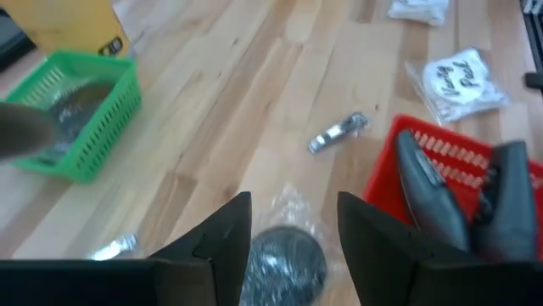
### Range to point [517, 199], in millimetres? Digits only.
205

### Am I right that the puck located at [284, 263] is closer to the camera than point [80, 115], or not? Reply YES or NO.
YES.

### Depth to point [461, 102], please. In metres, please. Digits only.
0.326

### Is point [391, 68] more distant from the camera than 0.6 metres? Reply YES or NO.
NO.

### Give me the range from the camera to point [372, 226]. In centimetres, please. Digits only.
7.7

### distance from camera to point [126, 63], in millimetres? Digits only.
317

